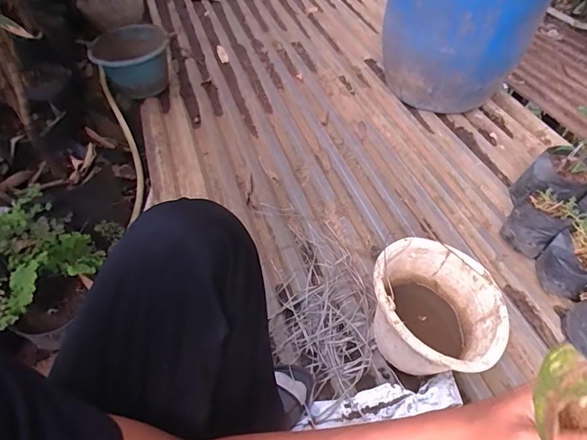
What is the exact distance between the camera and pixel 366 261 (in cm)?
94.5

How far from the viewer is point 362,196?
1.092 m

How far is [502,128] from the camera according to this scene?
1321 mm

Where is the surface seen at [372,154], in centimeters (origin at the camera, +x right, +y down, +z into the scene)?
(23.6, -19.5, 120.3)

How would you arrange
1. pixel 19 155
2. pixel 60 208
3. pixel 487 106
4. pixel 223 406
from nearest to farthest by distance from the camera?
pixel 223 406
pixel 60 208
pixel 19 155
pixel 487 106

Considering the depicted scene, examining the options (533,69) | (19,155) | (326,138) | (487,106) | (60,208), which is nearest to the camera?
(60,208)

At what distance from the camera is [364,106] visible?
1.372m

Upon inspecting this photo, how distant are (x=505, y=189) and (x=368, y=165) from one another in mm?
385

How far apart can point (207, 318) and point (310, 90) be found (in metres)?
1.171

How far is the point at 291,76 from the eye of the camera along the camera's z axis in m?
1.452

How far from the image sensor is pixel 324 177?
113.7 centimetres

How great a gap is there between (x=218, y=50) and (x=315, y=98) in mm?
428

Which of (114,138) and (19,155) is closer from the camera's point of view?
(19,155)

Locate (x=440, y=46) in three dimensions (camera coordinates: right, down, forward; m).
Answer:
(0.433, -0.513, 1.190)

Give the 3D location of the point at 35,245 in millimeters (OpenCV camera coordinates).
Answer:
(-491, 49, 766)

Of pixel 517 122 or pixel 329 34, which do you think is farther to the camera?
pixel 329 34

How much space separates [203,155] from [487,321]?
32.84 inches

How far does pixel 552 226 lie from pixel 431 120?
1.929ft

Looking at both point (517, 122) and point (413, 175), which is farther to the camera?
point (517, 122)

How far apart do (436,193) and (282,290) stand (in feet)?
1.764

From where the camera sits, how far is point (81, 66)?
51.42 inches

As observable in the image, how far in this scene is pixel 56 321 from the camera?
722mm

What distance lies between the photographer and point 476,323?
2.400 feet
